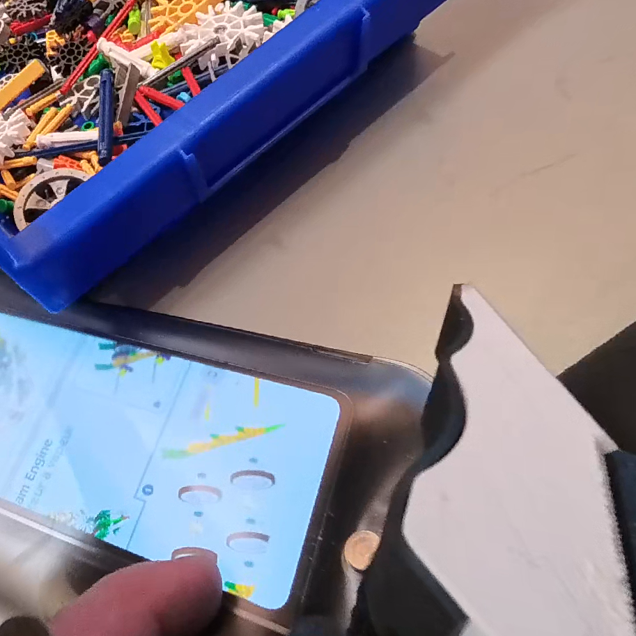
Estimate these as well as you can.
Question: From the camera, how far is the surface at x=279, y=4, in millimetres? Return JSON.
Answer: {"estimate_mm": 262}

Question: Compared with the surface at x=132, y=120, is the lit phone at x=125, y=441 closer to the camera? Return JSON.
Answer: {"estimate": true}

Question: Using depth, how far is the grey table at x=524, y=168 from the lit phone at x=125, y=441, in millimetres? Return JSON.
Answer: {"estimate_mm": 167}

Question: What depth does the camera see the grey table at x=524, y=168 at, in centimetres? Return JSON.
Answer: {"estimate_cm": 22.2}

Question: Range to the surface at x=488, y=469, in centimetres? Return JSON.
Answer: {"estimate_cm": 8.6}

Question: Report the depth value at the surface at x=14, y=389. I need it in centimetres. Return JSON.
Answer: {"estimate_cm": 16.6}

